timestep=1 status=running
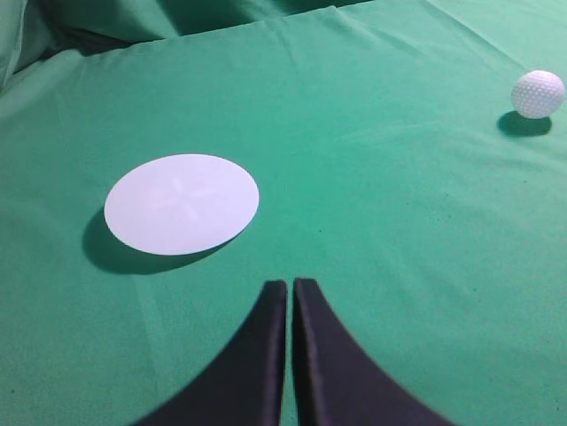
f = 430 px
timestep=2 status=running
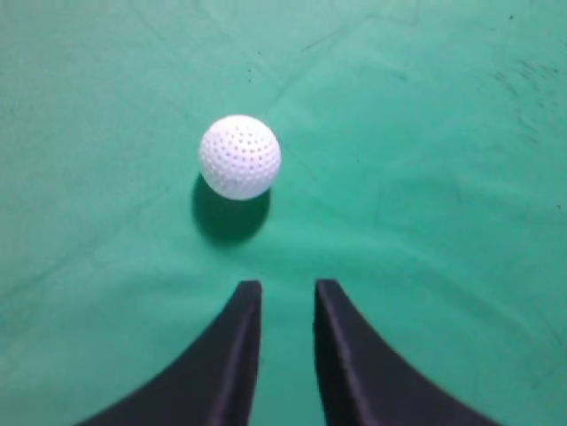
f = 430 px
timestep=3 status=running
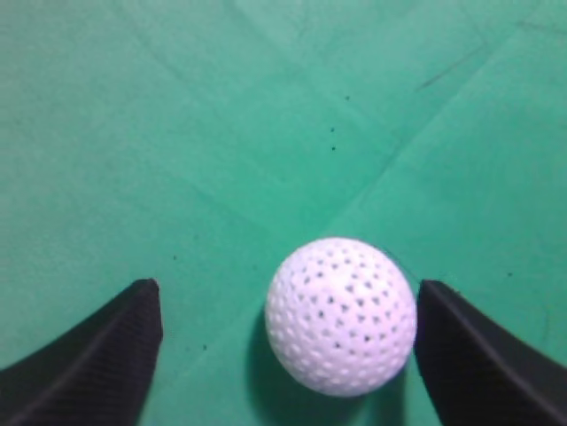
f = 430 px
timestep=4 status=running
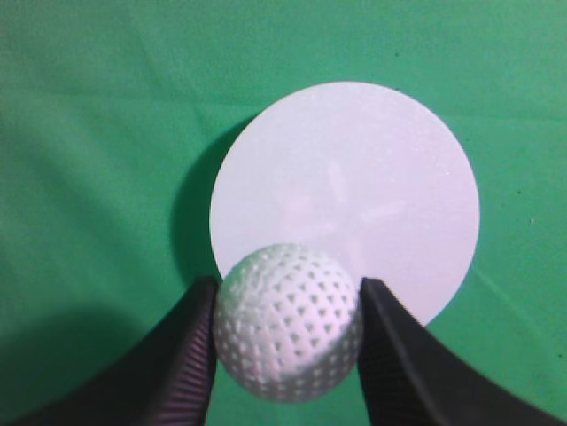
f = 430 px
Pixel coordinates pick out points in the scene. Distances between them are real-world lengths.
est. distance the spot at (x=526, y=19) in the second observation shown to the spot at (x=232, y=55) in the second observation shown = 19.2 cm.
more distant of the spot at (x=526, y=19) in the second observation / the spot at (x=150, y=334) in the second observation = The spot at (x=526, y=19) in the second observation.
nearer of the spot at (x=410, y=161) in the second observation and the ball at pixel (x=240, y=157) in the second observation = The ball at pixel (x=240, y=157) in the second observation.
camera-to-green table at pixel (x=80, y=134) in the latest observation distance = 20.7 cm.
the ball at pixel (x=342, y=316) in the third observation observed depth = 10.1 cm.
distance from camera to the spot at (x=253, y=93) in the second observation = 24.4 cm.
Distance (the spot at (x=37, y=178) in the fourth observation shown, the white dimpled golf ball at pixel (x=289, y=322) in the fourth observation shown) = 16.8 cm.
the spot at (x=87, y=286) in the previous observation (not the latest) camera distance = 13.0 cm.
